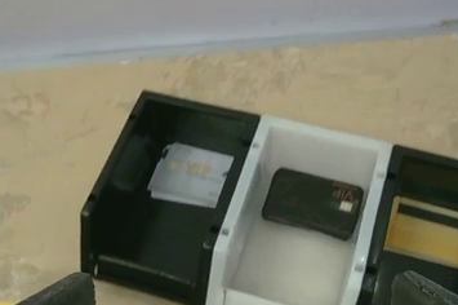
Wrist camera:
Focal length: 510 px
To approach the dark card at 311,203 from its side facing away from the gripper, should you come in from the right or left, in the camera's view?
Right
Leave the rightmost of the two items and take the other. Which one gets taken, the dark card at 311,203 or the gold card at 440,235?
The dark card
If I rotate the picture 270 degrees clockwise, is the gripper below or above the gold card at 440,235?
Below
